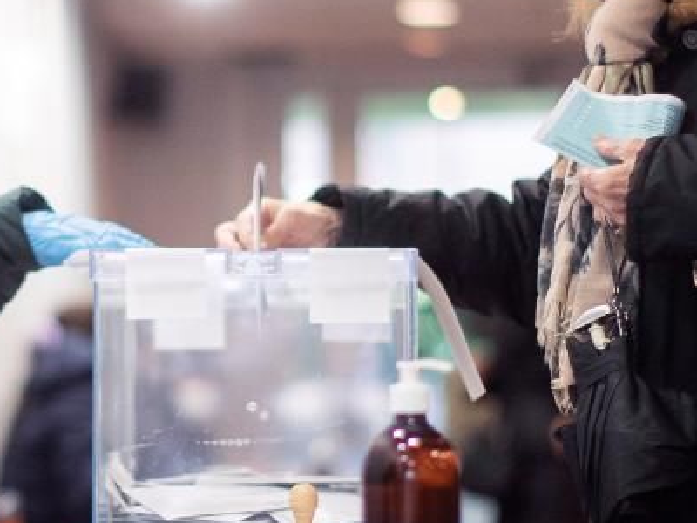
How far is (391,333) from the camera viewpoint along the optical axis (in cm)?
201

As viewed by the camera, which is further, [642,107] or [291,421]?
[291,421]

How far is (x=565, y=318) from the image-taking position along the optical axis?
1697 millimetres

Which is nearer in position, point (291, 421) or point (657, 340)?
point (657, 340)

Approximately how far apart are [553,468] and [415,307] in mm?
4246

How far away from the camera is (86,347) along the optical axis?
199 inches

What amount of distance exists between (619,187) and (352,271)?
1.37 ft

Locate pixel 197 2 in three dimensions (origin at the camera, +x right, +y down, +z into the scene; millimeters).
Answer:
(-683, -1173, 7235)

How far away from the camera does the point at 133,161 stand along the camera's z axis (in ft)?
28.4

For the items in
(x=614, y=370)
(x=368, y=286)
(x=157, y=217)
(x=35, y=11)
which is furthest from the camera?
(x=157, y=217)

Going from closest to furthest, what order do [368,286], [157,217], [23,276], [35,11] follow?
[368,286], [23,276], [35,11], [157,217]

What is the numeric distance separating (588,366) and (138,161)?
7218 millimetres

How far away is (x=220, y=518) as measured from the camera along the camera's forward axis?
194 centimetres

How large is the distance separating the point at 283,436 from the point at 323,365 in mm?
113

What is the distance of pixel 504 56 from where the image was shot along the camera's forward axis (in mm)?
8804

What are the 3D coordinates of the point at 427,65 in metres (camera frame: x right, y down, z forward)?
(0.43, -1.07, 8.82)

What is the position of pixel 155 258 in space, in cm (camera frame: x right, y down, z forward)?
(-23, 0, 190)

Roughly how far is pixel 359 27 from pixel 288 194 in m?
1.17

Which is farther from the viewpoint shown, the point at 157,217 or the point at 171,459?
the point at 157,217

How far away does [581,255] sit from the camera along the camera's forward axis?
170cm

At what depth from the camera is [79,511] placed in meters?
4.89

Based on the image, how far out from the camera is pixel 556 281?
1.73 meters

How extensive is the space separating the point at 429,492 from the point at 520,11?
6.34 meters
